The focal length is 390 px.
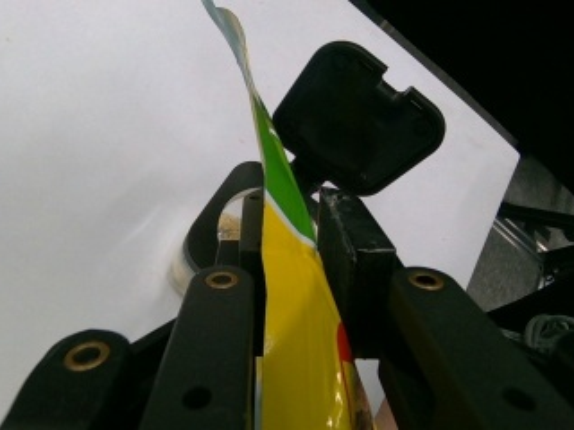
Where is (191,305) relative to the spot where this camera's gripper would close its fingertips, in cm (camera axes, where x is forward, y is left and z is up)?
(-4.5, 1.9, -1.4)

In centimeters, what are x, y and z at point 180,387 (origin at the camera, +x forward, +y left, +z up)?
(5.1, 1.4, -2.3)

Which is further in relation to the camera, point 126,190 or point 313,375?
point 126,190

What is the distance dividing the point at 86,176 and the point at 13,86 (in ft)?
0.274

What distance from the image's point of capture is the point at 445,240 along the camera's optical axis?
0.377 metres

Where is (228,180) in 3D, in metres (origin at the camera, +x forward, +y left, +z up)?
(0.215, 0.033, 0.019)

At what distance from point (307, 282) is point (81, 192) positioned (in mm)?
226

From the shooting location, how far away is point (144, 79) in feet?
0.998

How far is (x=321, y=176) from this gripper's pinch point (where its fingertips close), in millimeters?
122

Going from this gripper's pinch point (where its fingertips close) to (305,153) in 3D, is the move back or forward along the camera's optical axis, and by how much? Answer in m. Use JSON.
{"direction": "forward", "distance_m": 0.110}

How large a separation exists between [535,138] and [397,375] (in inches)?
56.61

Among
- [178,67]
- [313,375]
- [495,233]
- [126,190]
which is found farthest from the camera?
[495,233]

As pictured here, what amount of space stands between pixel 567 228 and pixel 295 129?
4.682ft

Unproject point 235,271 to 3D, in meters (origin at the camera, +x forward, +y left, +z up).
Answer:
(0.078, 0.010, -0.011)

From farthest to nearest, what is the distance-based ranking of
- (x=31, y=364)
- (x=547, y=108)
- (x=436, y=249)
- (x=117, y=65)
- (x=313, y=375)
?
(x=547, y=108), (x=436, y=249), (x=117, y=65), (x=31, y=364), (x=313, y=375)

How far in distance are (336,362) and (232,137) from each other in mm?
268

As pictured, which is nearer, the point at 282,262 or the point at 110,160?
the point at 282,262

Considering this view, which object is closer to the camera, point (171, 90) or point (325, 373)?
point (325, 373)

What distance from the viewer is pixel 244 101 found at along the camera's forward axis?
1.105 ft

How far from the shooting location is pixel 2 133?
0.249m

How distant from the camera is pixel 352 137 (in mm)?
203

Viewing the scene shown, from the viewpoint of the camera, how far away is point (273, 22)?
379 millimetres

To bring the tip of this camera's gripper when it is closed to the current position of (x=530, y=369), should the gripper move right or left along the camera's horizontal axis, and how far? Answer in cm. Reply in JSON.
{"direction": "right", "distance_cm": 3.2}

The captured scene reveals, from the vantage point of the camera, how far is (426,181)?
391 mm

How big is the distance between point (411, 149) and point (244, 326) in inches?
6.11

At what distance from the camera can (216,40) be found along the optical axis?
345mm

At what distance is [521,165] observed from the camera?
58.87 inches
